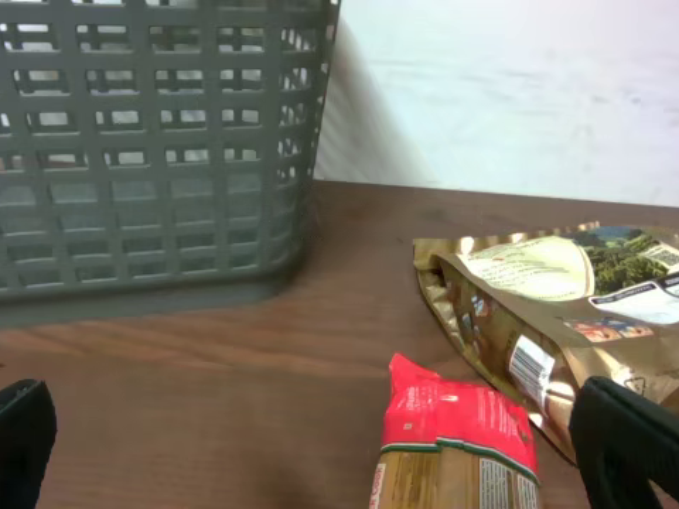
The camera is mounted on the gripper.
Depth check: which is nearer the camera, pixel <515, 300> or pixel <333, 77>? Reply in plain English.

It's pixel <515, 300>.

Pixel <239, 54> and pixel <511, 147>: which one is nearer to the camera? Reply in plain English.

Pretty sure it's pixel <239, 54>.

Please give distance of pixel <515, 300> from pixel <661, 342>. Reply in plain English.

That's roughly 3.3 inches.

Camera distance of pixel <661, 342>? Reply in plain English.

10.6 inches from the camera.

Find the distance between pixel <164, 460> and the camera. Reply in plain English.

That's 10.4 inches.

Need depth of pixel <286, 477> from the camera. Reply in plain English.

About 10.4 inches from the camera.

how far is pixel <333, 77> from pixel <239, 54> in real life
Reply in plain English.

My estimate is 12.5 inches.

